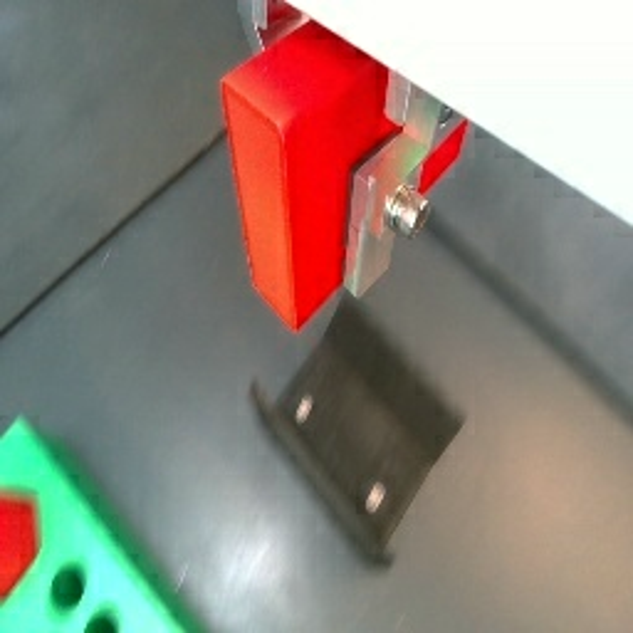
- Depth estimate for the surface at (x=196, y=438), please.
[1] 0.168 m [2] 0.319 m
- 2
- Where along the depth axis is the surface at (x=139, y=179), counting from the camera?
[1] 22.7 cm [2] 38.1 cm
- 2
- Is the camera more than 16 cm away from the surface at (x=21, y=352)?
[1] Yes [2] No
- 1
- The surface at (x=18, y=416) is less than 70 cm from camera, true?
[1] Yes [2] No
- 1
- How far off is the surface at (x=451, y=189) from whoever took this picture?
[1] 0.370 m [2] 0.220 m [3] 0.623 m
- 1
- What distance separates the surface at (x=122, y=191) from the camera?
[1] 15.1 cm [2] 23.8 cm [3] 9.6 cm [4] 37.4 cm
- 4
